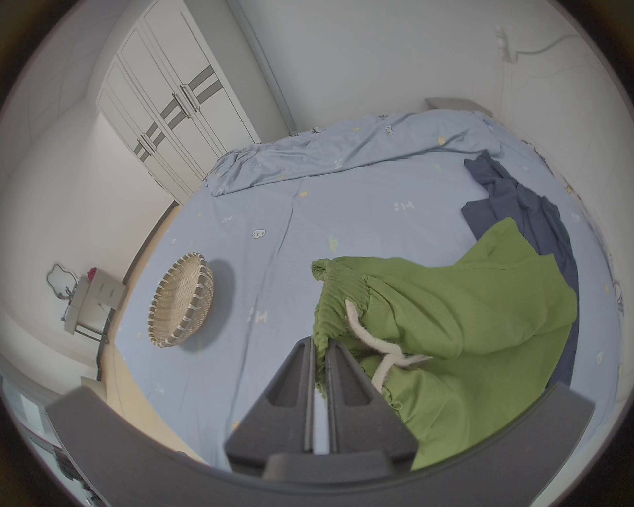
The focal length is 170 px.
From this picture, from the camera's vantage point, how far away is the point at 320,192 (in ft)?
1.679

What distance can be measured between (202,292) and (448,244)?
55.2cm

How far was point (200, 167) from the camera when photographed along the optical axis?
1.283 metres

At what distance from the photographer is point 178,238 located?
2.389ft

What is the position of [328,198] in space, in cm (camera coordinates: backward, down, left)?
(-48.8, -16.2, -3.2)

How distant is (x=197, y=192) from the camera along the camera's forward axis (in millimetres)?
1013

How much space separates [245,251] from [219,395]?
37.6 cm

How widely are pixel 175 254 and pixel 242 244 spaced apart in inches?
17.88

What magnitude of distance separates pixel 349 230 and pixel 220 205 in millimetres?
646

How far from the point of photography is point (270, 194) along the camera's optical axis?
607 mm

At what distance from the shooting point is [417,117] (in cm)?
49.2

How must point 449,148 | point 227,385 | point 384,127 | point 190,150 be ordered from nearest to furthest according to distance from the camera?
1. point 227,385
2. point 449,148
3. point 384,127
4. point 190,150

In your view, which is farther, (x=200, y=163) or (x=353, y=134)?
(x=200, y=163)

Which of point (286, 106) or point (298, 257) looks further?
point (286, 106)

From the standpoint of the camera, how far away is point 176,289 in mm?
468

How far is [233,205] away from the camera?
67.0 cm

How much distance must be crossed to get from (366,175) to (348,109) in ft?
3.679

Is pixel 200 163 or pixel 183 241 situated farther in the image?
pixel 200 163

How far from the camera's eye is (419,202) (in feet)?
1.231

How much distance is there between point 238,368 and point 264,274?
0.222 metres

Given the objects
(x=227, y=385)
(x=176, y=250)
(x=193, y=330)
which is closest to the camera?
(x=227, y=385)

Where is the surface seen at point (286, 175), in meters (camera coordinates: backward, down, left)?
(-0.637, -0.310, 0.123)

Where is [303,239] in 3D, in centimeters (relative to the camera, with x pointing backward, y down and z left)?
(-42.8, -3.5, 3.3)
